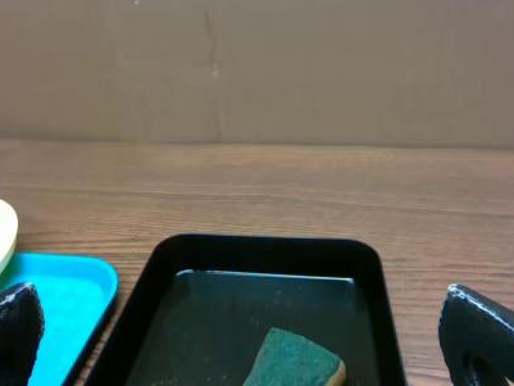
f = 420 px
**Question:** Please report the up or down distance, in the wrist camera image, between the gripper's pointing line and the sponge at pixel (294, 363).
**Answer:** Down by 6.0 inches

**Question:** The sponge at pixel (294, 363) sits on which side of the fingers, left or right?
**Answer:** Right

**Question:** How much farther forward along the gripper's axis is the sponge at pixel (294, 363) than the fingertips?
**Answer:** 4.3 inches

